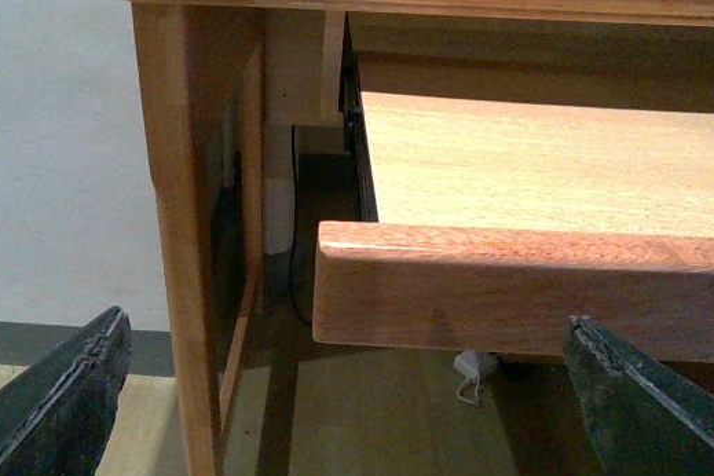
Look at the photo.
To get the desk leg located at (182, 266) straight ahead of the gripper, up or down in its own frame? Go down.
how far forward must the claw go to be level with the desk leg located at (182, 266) Around 12.4 in to go.
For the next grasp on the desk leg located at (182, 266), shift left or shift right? Looks like left.
